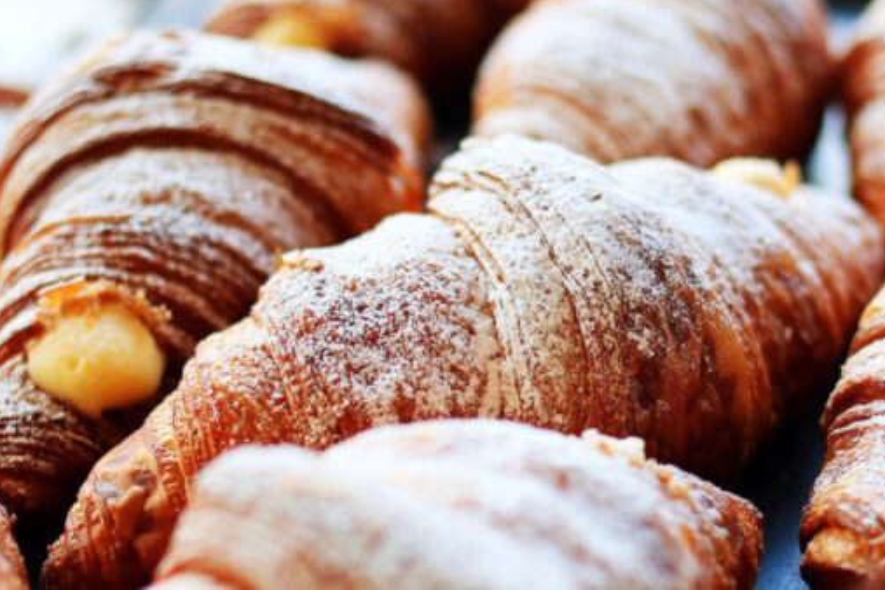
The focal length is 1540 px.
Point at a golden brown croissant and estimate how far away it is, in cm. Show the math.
Pixel: (512, 332)
Opposite edges: (93, 472), (875, 234)
Size in pixels = √((875 − 93)² + (472 − 234)²) = 817 px
Real size ≈ 13.5 cm
Distance = focal length × real size / size in pixels = 1540 × 13.5 / 817 = 25.4 cm
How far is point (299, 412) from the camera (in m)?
0.246
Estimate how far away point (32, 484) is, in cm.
26.1
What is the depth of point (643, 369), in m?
0.251
